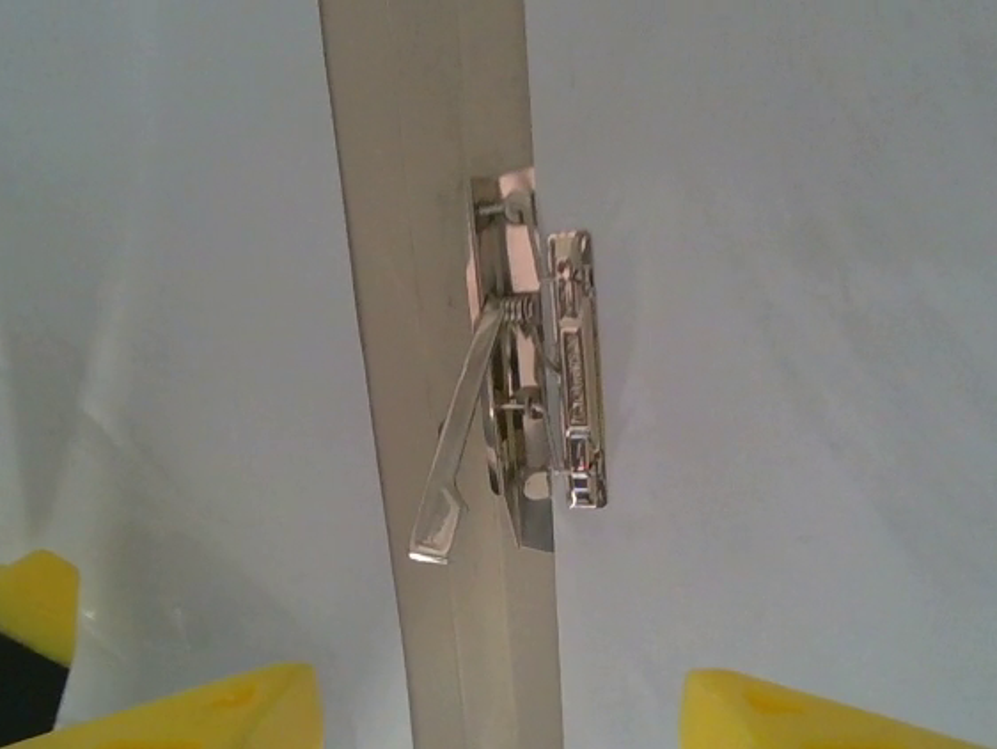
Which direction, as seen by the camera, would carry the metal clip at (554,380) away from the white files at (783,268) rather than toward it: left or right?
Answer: left
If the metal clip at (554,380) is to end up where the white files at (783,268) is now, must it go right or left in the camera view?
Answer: right
